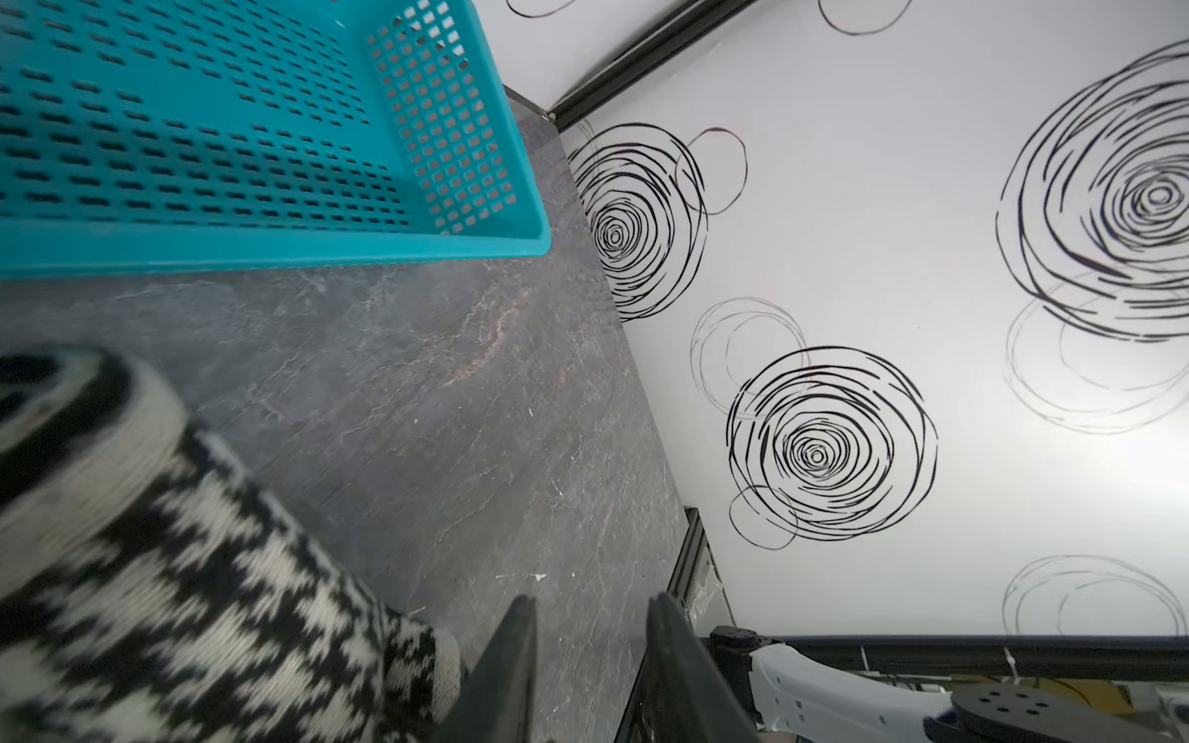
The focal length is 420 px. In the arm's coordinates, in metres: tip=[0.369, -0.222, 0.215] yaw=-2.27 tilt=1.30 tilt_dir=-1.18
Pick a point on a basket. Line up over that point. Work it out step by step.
Basket: pixel (217, 132)
Spot straight below the gripper: (292, 625)
Gap right in the image ≈ -0.091 m
Gap up in the image ≈ 0.231 m
Image right, in the arm's axes = (cos(yaw), sin(yaw)) = (cos(-2.27), sin(-2.27)) = (-0.644, -0.765)
Image up, in the arm's axes = (-sin(yaw), cos(yaw)) = (0.765, -0.644)
Move = gap right · image right + gap up · image up = -0.091 · (-0.644, -0.765) + 0.231 · (0.765, -0.644) = (0.235, -0.079) m
New position = tip + move = (0.369, -0.222) + (0.235, -0.079) = (0.604, -0.301) m
Distance to move = √(0.235² + (-0.079)²) = 0.248 m
Already lined up (within 0.02 m)? 0.248 ≥ 0.02, so no
